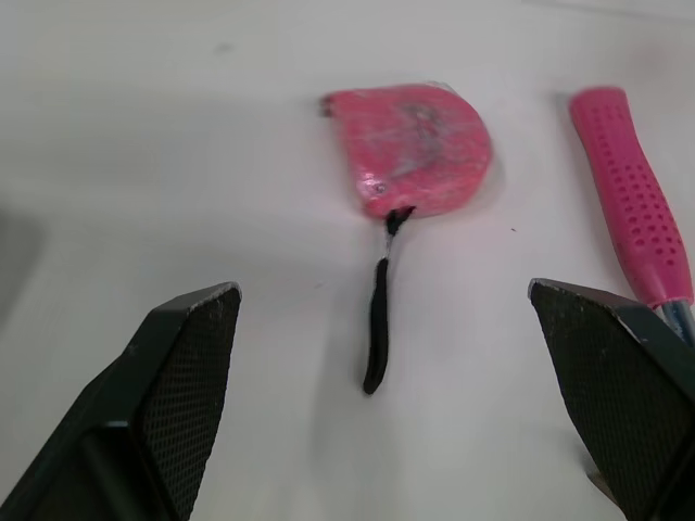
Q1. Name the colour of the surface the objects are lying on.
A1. White

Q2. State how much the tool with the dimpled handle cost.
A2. Can't tell from the photo

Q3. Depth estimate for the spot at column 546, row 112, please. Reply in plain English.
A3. 8.0 in.

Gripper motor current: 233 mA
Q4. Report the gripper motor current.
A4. 233 mA

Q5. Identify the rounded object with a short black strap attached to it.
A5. A tape measure

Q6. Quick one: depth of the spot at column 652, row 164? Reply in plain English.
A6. 7.6 in.

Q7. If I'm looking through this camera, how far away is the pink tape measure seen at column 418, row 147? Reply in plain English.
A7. Maybe 6.5 in.

